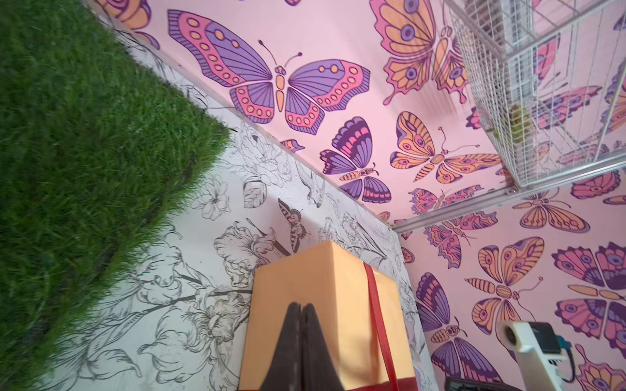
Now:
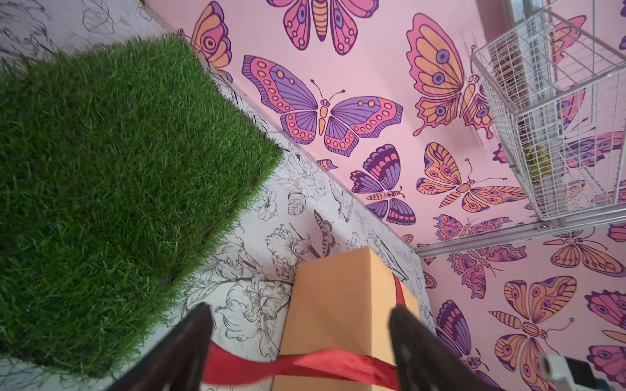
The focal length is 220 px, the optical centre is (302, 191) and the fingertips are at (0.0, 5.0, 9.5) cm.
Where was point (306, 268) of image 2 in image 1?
[264, 274]
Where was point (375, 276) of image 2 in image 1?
[340, 273]
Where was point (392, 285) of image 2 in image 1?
[362, 276]
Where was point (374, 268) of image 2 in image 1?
[339, 263]
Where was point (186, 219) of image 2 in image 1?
[70, 237]
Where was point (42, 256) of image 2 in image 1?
out of view
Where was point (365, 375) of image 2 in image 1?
out of view
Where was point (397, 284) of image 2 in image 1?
[369, 274]
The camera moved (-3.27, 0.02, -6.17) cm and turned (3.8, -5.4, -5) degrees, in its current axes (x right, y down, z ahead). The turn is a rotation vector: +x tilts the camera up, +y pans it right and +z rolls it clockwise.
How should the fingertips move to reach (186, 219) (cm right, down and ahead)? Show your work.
Same point in image 1: (70, 237)
Lens distortion: small
Corrected for the turn = (70, 237) rotated by (-3.8, 5.4, 5) degrees = (104, 230)
Parallax in x = 104 - 186 = -82 px
Pixels from centre = 104 - 302 = -198 px
Depth = (focal length * move right - pixels from centre * move ahead) / parallax = (220 * (-3.27) - (-198) * (-6.17)) / (-82) = (-719.4 - 1221.66) / (-82) = -1941.06 / (-82) = 23.7 cm
Right of the camera ~ -12.5 cm
Down from the camera ~ 2.8 cm
Offset = (right, down, depth) - fingertips = (-12.5, 2.8, 23.7) - (0.0, 5.0, 9.5) = (-12.5, -2.2, 14.2) cm
If I closed now, would that point be between the fingertips? no
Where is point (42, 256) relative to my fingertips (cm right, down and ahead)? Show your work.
Same point in image 1: out of view, so can't triangulate
Estimated depth ~ 15.4 cm
Right of the camera ~ -18.3 cm
Down from the camera ~ 4.3 cm
Offset = (right, down, depth) - fingertips = (-18.3, 4.3, 15.4) - (0.0, 5.0, 9.5) = (-18.3, -0.7, 5.9) cm
If I closed now, would that point be between the fingertips? no
